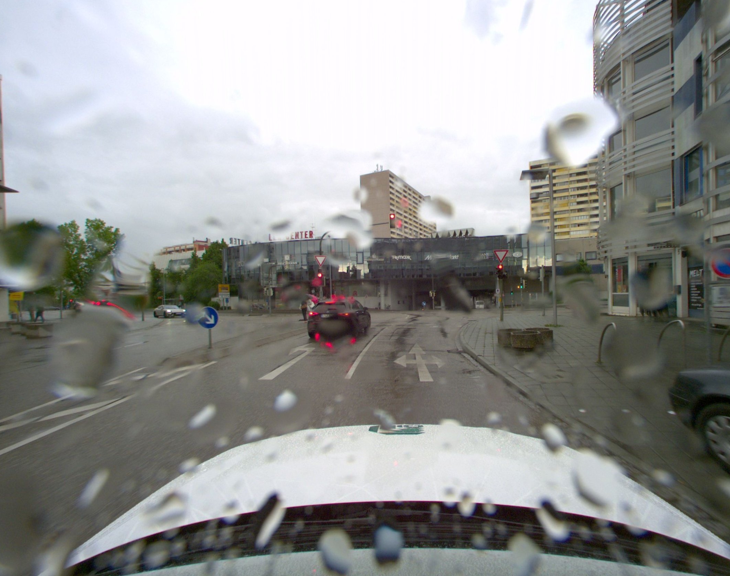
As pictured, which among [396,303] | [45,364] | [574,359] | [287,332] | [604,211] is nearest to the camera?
[574,359]

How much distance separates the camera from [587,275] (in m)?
51.5

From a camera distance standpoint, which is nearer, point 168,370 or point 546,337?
point 168,370

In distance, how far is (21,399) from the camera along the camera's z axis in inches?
219

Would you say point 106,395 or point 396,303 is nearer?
point 106,395

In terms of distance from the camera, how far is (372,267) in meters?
57.9

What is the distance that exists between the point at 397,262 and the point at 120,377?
5520 centimetres

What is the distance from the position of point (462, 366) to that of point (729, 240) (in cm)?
812

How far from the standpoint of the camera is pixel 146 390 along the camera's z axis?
570 centimetres

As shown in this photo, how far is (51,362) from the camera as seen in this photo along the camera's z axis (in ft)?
31.6

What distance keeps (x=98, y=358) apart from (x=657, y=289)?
1277 cm

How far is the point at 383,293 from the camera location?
6102 centimetres

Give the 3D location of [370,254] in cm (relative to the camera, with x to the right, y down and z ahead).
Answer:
(131, -573, 5808)

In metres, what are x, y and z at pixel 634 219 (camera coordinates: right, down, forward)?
(13.92, -3.52, 16.19)

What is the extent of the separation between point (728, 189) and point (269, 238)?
6024 centimetres

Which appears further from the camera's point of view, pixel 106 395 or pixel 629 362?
pixel 629 362

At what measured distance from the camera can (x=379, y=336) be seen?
493 inches

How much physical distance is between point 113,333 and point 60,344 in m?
3.64

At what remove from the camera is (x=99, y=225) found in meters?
31.7

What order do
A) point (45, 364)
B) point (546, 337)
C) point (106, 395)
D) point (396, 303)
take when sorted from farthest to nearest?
point (396, 303) > point (45, 364) > point (546, 337) > point (106, 395)

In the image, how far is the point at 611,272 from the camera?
706 inches

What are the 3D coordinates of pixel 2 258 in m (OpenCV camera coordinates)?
(-20.27, -1.64, 20.76)

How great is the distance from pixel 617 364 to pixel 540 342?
8.43 ft
